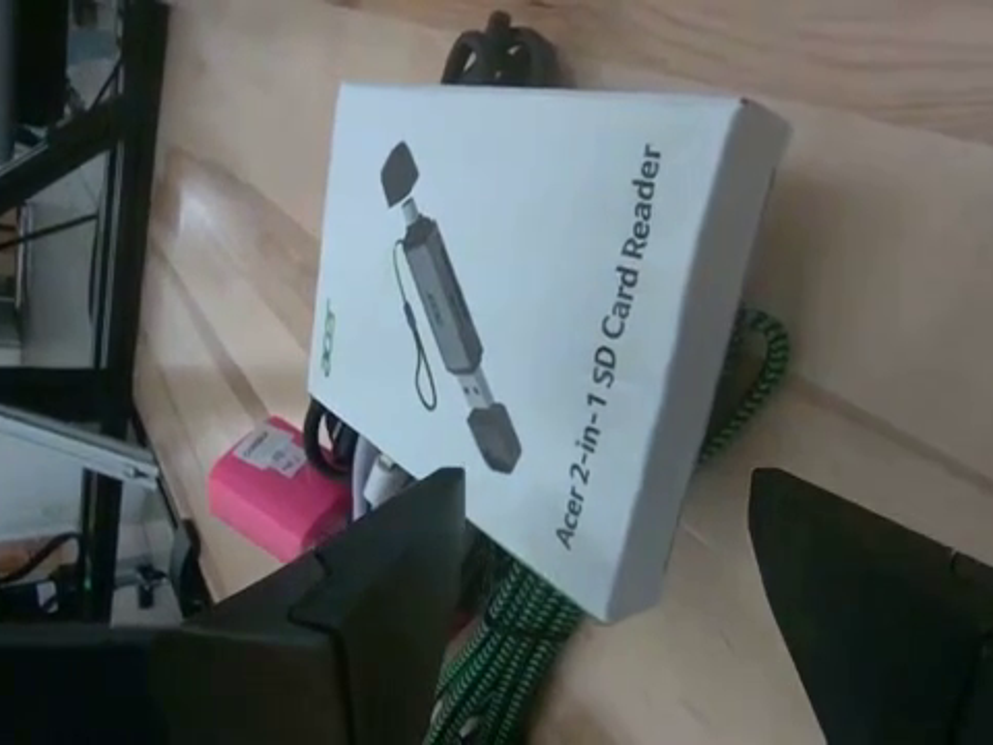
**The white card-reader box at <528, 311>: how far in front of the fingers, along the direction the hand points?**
2 cm more.

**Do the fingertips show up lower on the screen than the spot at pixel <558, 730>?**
No.

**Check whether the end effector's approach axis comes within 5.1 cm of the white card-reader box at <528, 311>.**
Yes.

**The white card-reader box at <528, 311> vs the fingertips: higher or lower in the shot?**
The white card-reader box at <528, 311> is higher in the shot.

